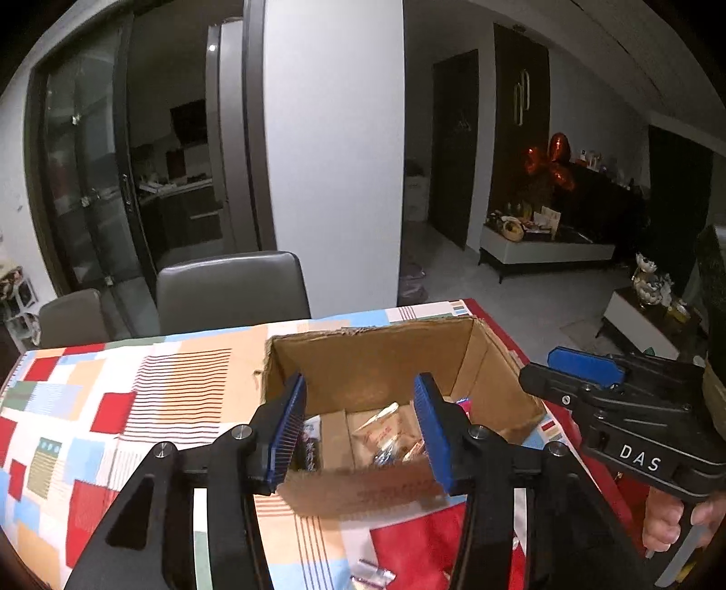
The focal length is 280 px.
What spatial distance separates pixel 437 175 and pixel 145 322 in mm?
3188

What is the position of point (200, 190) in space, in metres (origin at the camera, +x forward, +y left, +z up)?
(2.559, 1.779, 1.326)

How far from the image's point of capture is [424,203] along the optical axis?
10.755 feet

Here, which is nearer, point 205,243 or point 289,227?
point 289,227

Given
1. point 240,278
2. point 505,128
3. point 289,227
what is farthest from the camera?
point 505,128

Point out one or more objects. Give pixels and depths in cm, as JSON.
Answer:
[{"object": "cardboard box", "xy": [389, 363], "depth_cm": 31.5}, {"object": "patchwork-cloth table", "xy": [136, 409], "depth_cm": 34.1}]

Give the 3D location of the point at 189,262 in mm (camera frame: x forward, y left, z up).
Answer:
(560, 398, 109)

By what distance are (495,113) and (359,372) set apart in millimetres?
2432

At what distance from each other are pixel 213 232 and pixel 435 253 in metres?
2.478

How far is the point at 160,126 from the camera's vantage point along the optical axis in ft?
6.897

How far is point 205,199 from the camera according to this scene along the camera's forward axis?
8.640ft

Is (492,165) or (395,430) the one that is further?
(492,165)

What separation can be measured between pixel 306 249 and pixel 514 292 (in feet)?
5.514

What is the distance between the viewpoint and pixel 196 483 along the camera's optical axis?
0.205ft

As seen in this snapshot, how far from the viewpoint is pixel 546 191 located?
6.659 feet

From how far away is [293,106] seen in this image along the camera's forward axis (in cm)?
89.2

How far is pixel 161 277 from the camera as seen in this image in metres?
0.533

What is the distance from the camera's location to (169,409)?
13.93 inches
